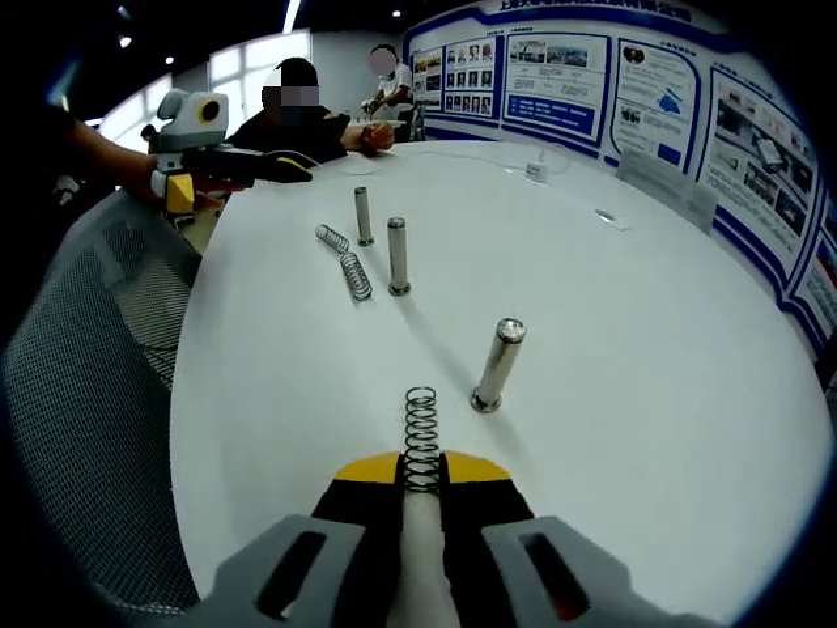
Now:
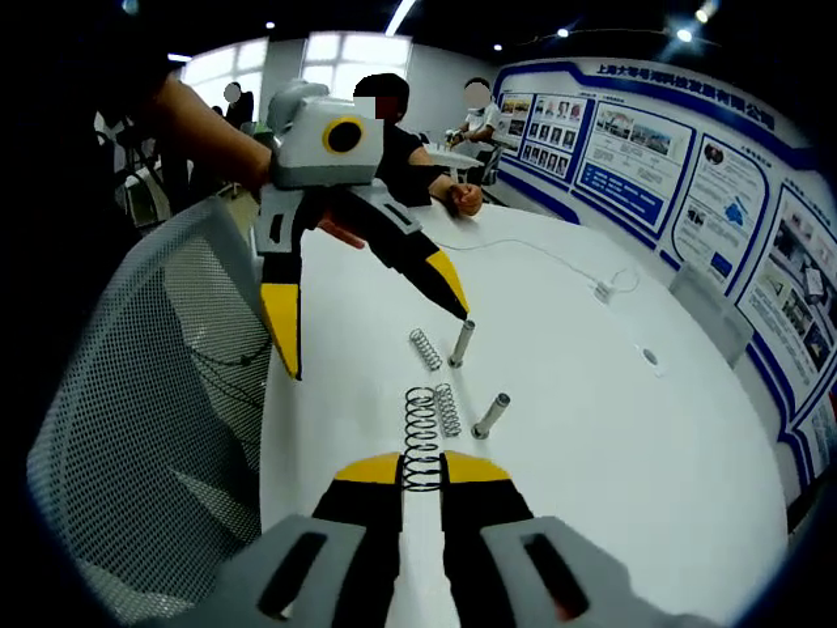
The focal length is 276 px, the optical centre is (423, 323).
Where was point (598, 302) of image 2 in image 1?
[532, 183]
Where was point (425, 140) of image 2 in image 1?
[345, 119]
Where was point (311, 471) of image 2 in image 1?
[214, 373]
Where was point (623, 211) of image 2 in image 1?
[556, 129]
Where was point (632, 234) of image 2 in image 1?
[571, 148]
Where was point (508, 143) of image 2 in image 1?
[428, 99]
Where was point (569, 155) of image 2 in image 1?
[490, 92]
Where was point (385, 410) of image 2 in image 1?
[289, 296]
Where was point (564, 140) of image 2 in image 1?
[482, 81]
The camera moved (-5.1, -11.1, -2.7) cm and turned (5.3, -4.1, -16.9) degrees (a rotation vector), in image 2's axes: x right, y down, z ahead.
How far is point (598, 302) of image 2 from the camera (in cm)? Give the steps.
In image 1: (532, 183)
Lens distortion: too large to triangulate
Estimated depth ≈ 49.2 cm
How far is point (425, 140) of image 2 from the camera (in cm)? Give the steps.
In image 1: (345, 119)
Lens distortion: too large to triangulate
Estimated depth ≈ 276.5 cm
